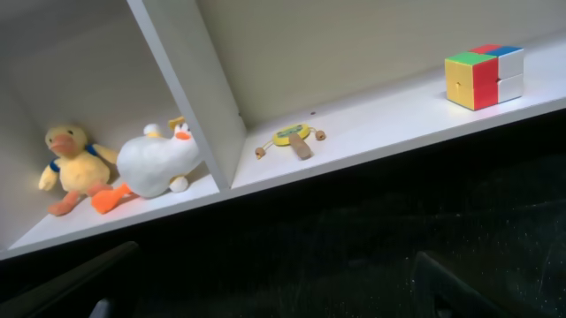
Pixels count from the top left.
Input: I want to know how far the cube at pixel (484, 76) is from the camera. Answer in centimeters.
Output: About 28.5 cm
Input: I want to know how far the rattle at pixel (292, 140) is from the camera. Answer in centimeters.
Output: About 36.4 cm
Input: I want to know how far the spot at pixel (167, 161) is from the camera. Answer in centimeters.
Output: About 33.6 cm
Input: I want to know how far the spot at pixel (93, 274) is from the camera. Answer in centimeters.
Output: About 7.3 cm
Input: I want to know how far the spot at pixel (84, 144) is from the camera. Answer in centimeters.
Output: About 44.4 cm
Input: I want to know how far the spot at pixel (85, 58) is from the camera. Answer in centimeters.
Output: About 41.6 cm
